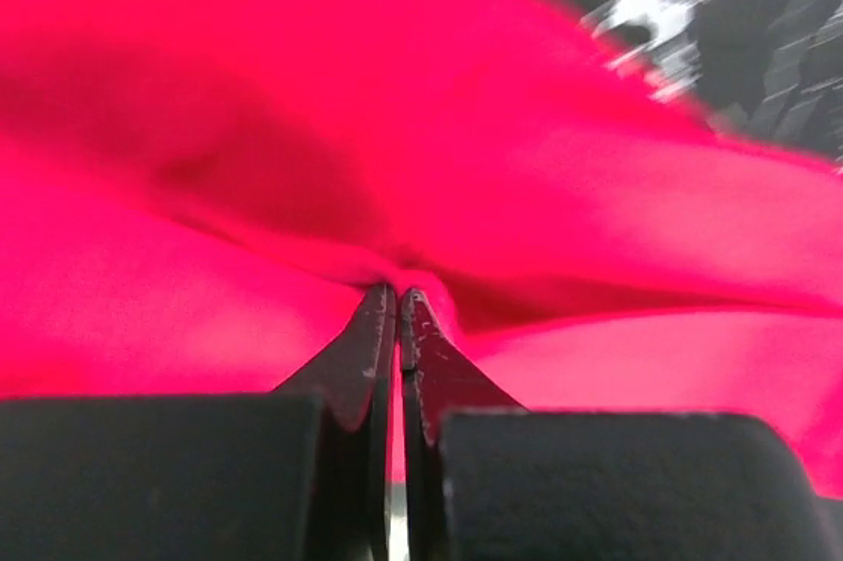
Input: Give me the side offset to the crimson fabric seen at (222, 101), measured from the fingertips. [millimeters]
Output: 60mm to the left
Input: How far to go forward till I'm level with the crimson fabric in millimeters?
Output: 75mm
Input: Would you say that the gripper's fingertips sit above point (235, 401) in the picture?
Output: yes
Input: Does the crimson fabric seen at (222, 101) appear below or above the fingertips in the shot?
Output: above
